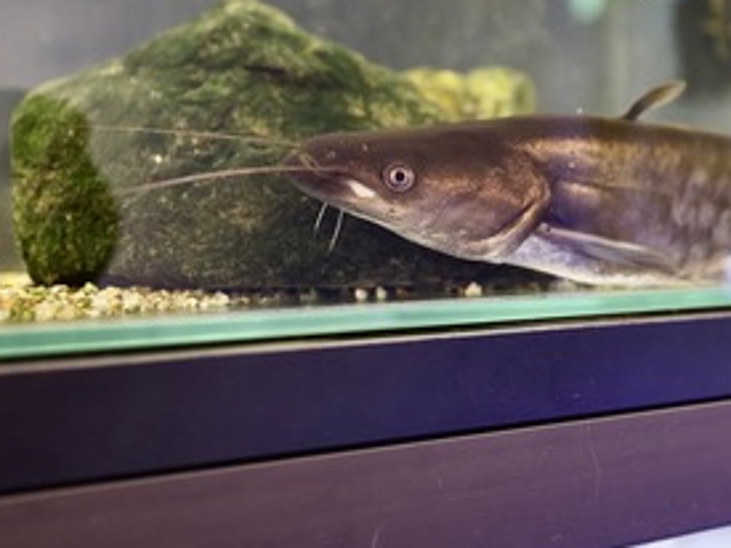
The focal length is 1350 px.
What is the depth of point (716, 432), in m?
0.708
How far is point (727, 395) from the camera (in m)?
0.719
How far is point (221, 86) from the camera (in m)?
0.756
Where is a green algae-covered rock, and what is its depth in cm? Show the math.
Location: (203, 134)
Endpoints: (17, 160), (522, 86)
Size in pixels = √((522 - 17)² + (160 - 86)²) = 510 px
Actual size ≈ 27.0 cm
Distance = focal length · actual size / size in pixels = 1350 · 27.0 / 510 = 71.5 cm
